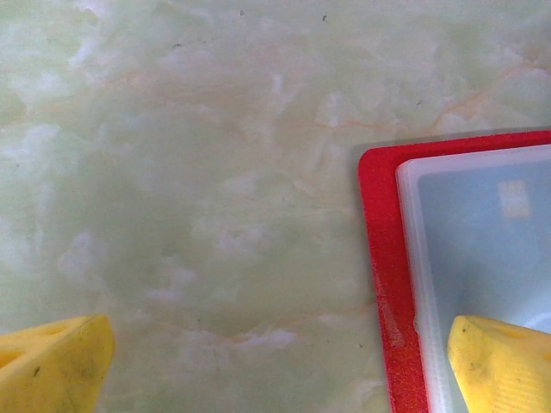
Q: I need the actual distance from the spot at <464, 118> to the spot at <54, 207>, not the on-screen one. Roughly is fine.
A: 14cm.
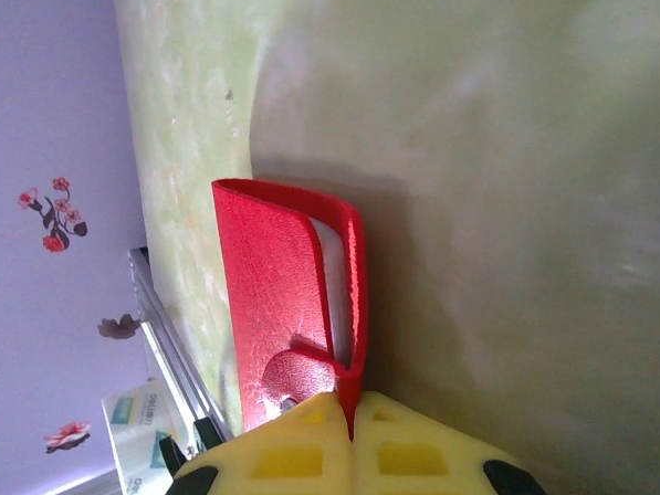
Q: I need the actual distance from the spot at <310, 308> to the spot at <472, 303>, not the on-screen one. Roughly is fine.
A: 4cm.
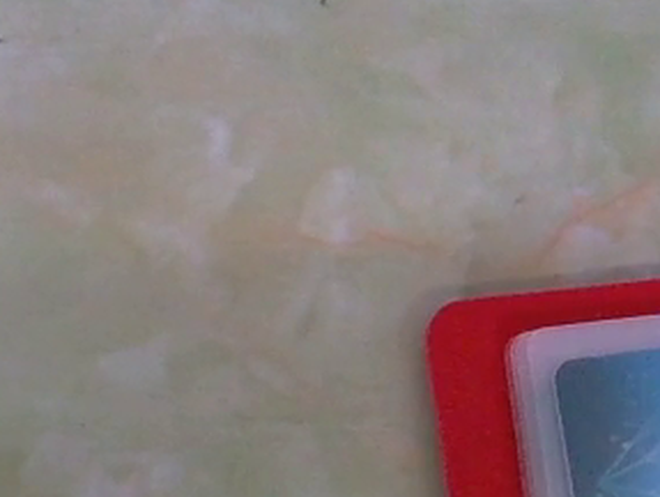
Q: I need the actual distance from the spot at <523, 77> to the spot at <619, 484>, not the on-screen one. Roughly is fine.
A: 7cm.
